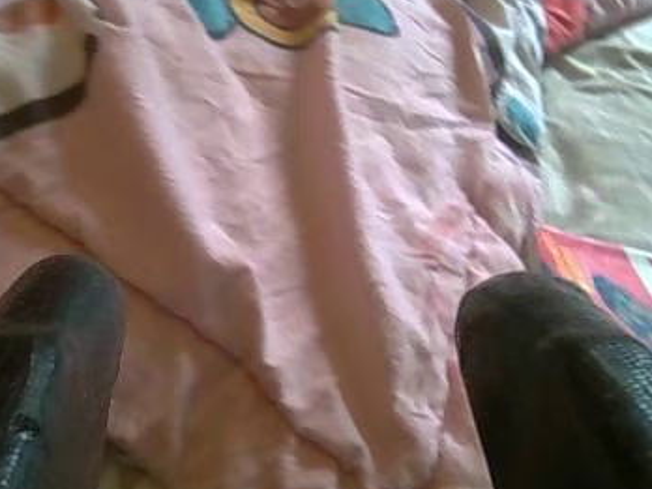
camera-nearest of the spot at <461, 283> and the spot at <162, 413>: spot at <162, 413>
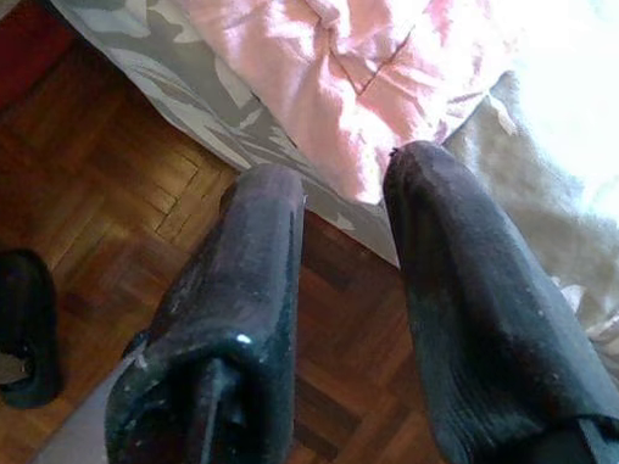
camera-nearest of the spot at <227, 126> and the spot at <282, 446>: spot at <282, 446>
